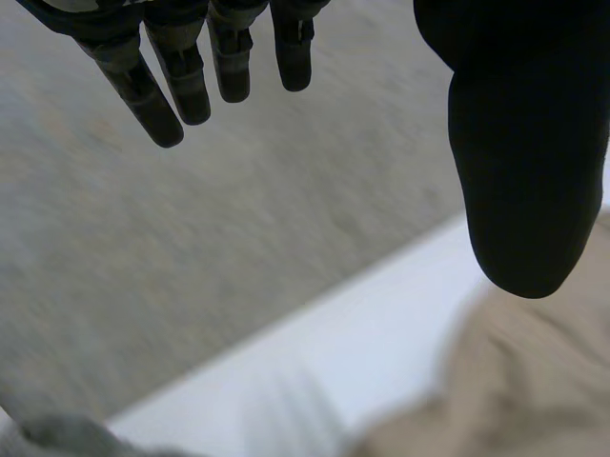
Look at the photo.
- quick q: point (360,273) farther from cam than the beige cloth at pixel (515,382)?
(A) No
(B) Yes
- B
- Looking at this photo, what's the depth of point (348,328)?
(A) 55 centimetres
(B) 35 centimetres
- A
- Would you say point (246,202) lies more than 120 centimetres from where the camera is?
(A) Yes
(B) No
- B
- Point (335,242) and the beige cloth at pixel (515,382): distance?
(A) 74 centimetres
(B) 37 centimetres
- B
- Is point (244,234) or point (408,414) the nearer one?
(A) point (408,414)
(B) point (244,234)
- A
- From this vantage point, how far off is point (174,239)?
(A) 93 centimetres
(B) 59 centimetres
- B
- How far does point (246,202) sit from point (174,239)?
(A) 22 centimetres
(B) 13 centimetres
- B
